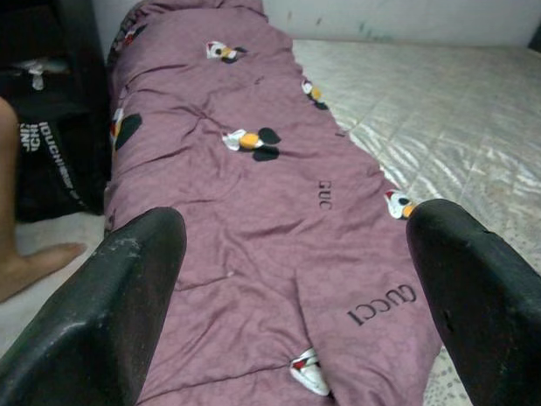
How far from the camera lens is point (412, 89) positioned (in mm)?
1100

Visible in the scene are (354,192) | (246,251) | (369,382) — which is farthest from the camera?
(354,192)

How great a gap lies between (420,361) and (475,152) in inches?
25.50

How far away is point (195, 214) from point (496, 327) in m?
0.52

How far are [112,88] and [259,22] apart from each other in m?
0.51

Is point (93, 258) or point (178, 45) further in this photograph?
point (178, 45)

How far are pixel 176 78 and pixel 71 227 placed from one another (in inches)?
20.88

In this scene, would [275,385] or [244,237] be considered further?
[244,237]

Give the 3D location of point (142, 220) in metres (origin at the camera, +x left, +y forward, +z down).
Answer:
(0.031, 0.085, 0.004)

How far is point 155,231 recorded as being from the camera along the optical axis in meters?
0.08

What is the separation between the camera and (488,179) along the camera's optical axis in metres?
0.76

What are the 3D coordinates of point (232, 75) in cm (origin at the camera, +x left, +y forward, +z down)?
(9.9, 94.1, -33.7)

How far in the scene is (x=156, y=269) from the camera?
3.09 inches

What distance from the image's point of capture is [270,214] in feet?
1.87

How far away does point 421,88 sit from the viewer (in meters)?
1.12

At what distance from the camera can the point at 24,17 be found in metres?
0.83

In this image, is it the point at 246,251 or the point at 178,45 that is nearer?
the point at 246,251

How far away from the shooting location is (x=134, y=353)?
6.8 centimetres

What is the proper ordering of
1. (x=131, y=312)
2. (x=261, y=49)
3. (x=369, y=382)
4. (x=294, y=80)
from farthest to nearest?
(x=261, y=49) → (x=294, y=80) → (x=369, y=382) → (x=131, y=312)

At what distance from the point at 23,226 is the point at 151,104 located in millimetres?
564

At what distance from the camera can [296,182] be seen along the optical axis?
25.35 inches

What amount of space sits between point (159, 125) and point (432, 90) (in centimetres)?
85.3

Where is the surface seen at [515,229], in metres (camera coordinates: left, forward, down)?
(-0.454, 0.649, 0.049)
